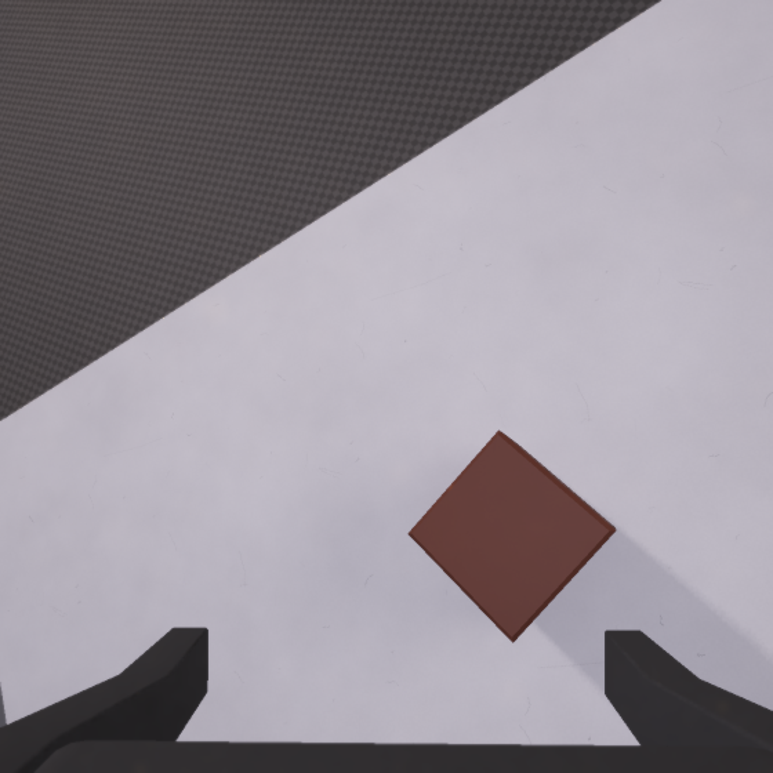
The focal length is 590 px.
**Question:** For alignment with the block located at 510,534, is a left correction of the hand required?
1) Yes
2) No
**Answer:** 2) No

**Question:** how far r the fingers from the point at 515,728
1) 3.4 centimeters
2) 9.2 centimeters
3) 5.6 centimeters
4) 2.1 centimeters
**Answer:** 2) 9.2 centimeters

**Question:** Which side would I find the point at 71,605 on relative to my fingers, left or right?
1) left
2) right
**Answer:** 1) left

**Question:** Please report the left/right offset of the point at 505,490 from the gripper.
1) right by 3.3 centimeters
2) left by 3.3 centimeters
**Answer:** 1) right by 3.3 centimeters

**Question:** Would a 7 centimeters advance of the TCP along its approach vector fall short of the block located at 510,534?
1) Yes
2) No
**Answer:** 2) No

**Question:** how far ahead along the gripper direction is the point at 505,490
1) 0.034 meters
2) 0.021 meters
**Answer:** 1) 0.034 meters

